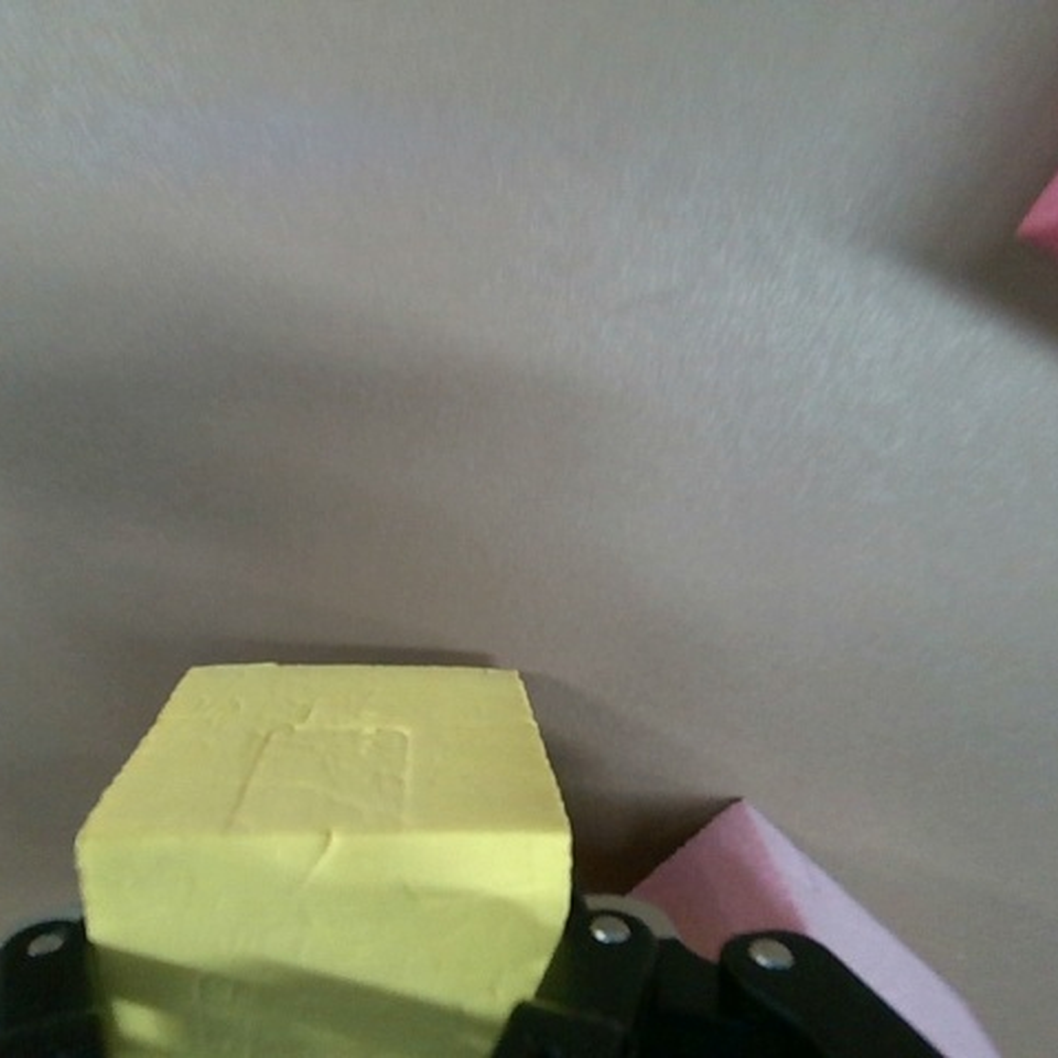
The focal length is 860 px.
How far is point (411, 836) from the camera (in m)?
0.108
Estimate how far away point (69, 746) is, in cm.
18.3
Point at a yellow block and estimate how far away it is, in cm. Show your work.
Location: (322, 860)
Endpoints: (78, 861), (569, 861)
Size in pixels = 569 - 78 = 491 px
True size: about 6.3 cm
Distance = focal length * true size / size in pixels = 860 * 6.3 / 491 = 11.0 cm
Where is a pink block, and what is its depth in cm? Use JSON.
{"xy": [739, 880], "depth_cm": 14.1}
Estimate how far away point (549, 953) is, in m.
0.111
